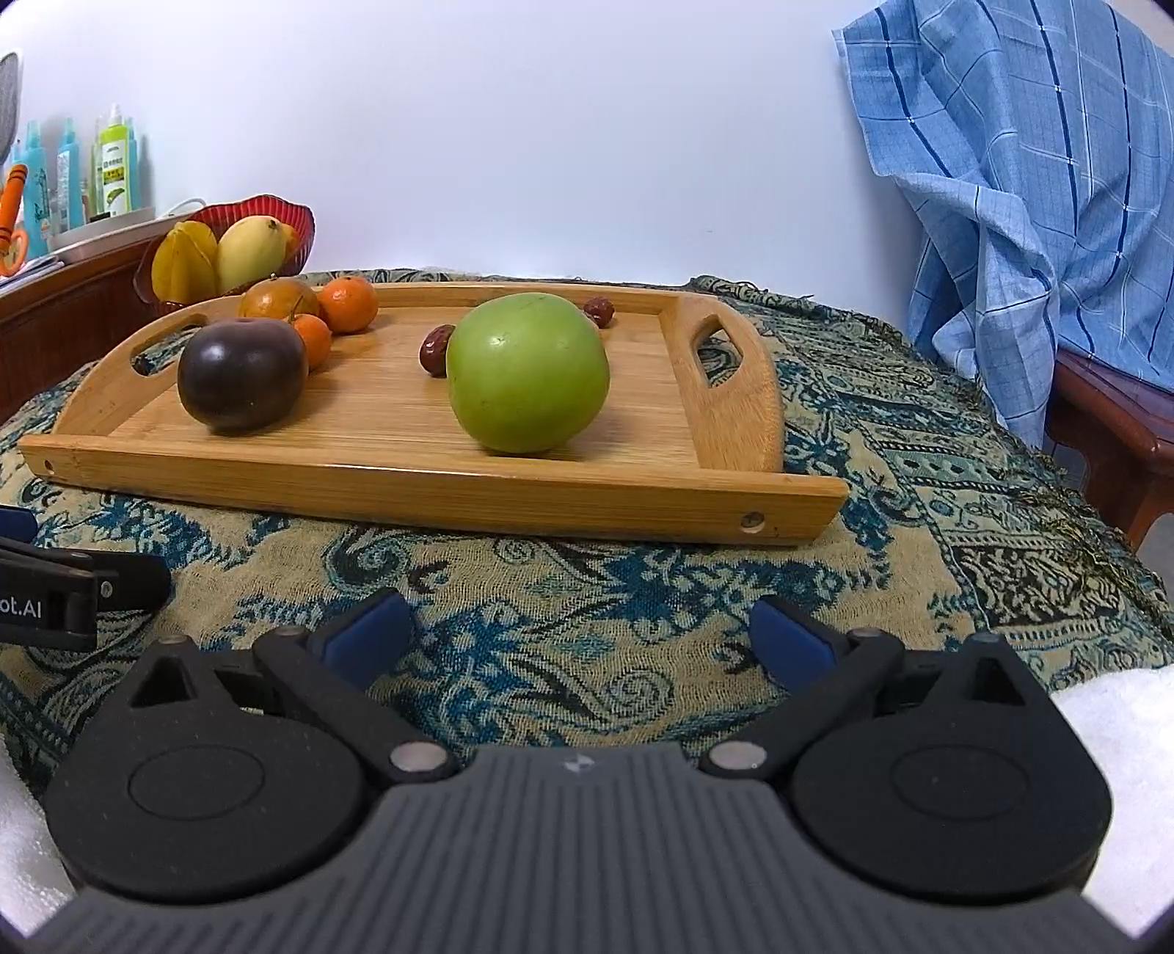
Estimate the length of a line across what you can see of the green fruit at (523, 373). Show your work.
Physical span ≈ 5.7 cm
Edges: (449, 391), (605, 354)
Span in pixels = √((605 − 449)² + (391 − 354)²) = 160 px
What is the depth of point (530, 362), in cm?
17.6
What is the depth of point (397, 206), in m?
0.65
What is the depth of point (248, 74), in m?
0.53
